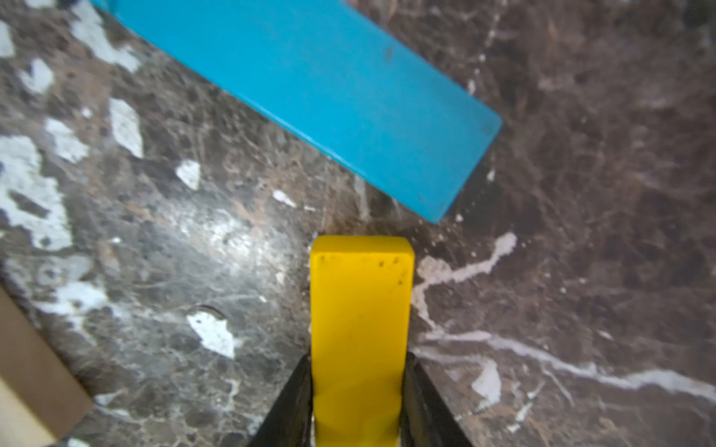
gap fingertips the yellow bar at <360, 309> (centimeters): 3.4
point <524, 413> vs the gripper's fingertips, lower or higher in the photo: lower
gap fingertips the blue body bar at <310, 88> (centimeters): 8.9
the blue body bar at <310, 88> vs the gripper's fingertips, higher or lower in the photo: higher
